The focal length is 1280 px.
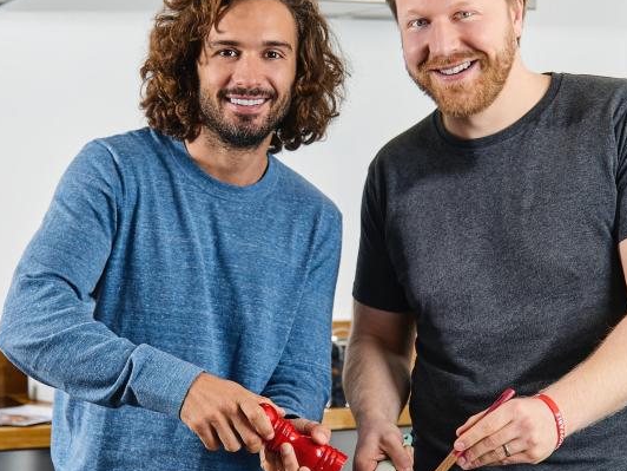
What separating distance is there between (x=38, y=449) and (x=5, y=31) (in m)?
1.18

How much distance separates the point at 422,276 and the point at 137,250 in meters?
0.40

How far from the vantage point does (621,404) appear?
5.28 ft

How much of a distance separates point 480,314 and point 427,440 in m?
0.22

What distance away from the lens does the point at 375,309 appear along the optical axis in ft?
6.43

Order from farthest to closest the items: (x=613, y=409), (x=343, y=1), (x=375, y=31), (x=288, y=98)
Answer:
1. (x=375, y=31)
2. (x=343, y=1)
3. (x=288, y=98)
4. (x=613, y=409)

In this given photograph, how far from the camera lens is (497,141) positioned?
1782 millimetres

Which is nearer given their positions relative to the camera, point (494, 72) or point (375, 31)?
point (494, 72)

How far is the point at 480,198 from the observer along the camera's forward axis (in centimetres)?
177

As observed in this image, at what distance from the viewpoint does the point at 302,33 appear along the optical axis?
197 cm

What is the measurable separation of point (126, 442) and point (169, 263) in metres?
0.25

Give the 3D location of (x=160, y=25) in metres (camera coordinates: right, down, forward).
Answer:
(-0.24, -0.33, 2.01)

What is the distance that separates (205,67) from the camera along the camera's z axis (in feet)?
6.19

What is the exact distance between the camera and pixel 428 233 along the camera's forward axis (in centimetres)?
181

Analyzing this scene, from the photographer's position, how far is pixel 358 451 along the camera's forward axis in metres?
1.86

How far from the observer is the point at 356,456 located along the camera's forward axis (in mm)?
1864

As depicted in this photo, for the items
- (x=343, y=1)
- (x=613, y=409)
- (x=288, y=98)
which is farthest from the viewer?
(x=343, y=1)

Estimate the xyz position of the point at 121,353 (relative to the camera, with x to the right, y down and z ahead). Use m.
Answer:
(-0.25, 0.15, 1.64)

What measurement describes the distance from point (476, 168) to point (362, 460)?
0.45 meters

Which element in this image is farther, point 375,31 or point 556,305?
point 375,31

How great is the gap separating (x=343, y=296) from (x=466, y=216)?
1.99 m

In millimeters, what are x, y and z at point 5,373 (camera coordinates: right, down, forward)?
(-828, 370, 3398)

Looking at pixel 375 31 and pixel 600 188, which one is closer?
pixel 600 188
